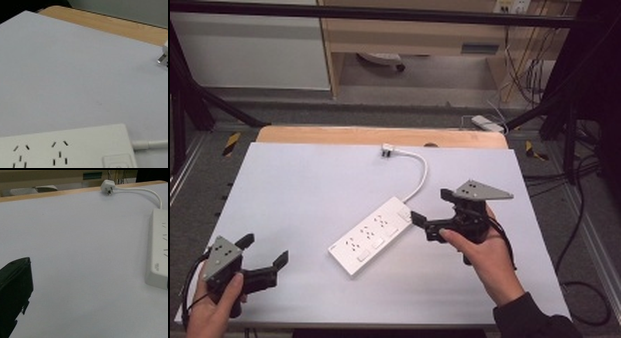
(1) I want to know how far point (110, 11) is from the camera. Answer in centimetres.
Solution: About 169.3 centimetres.
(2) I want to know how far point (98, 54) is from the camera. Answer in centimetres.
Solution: About 44.5 centimetres.
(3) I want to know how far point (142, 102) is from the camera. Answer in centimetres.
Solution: About 34.0 centimetres.
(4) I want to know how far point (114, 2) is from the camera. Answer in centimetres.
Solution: About 163.6 centimetres.
